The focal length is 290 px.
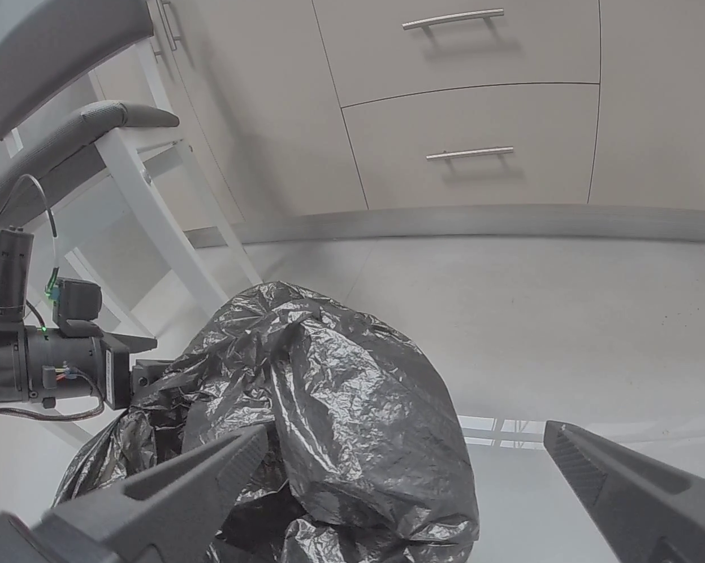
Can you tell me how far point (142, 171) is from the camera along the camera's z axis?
24.0 centimetres

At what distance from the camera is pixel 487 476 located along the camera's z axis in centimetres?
28.3

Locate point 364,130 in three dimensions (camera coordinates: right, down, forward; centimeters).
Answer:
(1.7, -28.5, 52.1)

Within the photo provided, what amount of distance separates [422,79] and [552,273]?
0.43 m

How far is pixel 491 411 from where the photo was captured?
0.34 metres

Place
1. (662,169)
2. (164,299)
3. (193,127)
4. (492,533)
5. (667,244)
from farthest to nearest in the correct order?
(164,299), (193,127), (667,244), (662,169), (492,533)

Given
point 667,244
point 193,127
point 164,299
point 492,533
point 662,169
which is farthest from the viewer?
point 164,299

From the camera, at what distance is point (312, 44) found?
43.8 centimetres

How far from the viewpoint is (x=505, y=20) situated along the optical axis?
30.4 cm

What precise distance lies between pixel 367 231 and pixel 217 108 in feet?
1.55

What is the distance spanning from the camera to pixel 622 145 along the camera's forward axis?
336 mm

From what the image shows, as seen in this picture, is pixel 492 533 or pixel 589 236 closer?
pixel 492 533

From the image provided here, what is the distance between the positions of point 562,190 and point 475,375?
1.223 feet

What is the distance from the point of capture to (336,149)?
569 millimetres

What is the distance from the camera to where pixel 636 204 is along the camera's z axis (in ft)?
1.25

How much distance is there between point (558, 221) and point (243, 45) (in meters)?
0.75

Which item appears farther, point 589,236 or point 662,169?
point 589,236

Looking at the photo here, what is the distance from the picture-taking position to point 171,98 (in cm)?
61.1

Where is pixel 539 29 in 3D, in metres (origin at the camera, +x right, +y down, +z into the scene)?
(0.258, -0.378, 0.292)

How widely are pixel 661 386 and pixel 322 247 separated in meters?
0.78

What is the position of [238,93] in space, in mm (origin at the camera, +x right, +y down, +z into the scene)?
(-254, -396, 553)

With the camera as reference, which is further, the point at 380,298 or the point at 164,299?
the point at 164,299

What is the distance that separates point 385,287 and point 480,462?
0.38 metres
